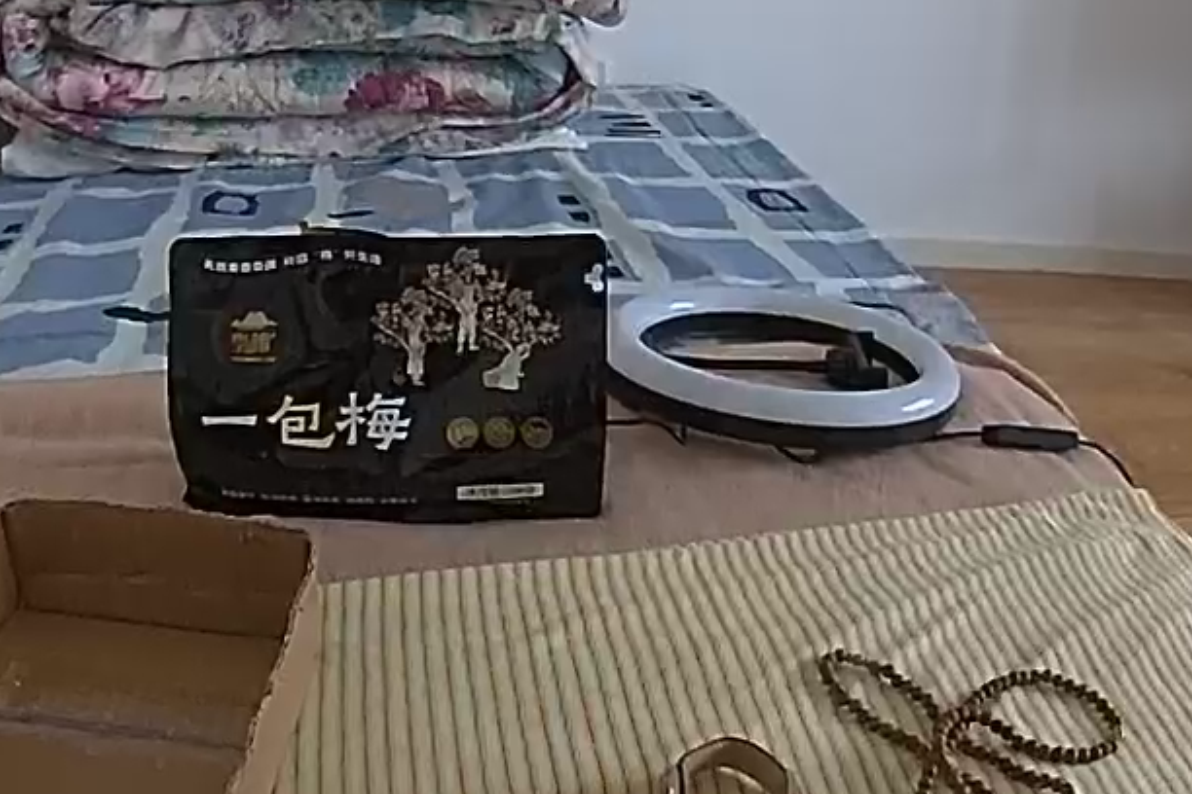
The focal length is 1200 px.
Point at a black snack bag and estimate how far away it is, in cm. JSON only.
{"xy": [413, 378], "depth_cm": 63.6}
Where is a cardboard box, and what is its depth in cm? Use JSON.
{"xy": [76, 693], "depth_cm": 51.1}
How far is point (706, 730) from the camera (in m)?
0.498
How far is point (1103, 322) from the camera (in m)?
1.798
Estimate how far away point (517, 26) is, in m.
1.287
